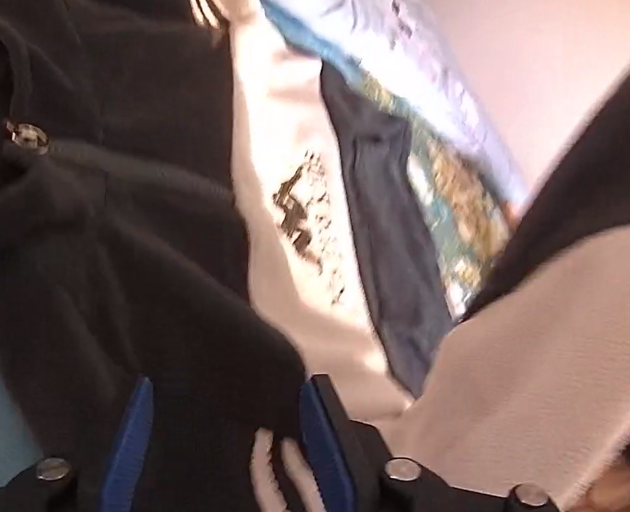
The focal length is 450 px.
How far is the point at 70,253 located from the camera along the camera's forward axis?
0.164 m

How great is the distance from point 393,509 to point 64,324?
13.9 centimetres

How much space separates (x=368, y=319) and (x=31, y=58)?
11.99 inches

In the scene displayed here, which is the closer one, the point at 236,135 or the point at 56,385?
the point at 56,385

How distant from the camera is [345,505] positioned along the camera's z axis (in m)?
0.075

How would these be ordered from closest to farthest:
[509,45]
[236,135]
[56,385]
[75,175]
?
[56,385]
[75,175]
[236,135]
[509,45]

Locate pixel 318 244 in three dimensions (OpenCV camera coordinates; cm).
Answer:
(0.3, -0.9, 34.8)

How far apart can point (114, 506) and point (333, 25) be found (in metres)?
0.587

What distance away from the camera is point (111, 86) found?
21.7 centimetres

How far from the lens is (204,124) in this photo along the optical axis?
0.274 m

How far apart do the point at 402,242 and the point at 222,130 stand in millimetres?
236

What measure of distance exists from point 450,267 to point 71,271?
563mm

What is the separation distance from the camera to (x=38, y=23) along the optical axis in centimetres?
17.8

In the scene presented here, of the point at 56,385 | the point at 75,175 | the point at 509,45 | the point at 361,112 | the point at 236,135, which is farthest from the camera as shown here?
the point at 509,45

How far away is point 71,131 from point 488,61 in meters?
2.690

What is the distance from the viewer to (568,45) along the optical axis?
2.026 metres

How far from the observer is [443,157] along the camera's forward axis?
0.853 m

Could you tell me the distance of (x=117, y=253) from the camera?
18.0 centimetres

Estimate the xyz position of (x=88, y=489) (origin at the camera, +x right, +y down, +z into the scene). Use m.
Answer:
(-0.039, 0.043, 0.066)

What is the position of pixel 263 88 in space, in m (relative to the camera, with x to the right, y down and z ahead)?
(-0.039, -0.138, 0.351)

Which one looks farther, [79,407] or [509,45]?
[509,45]

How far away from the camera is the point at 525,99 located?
7.191 feet

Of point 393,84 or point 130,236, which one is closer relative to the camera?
point 130,236
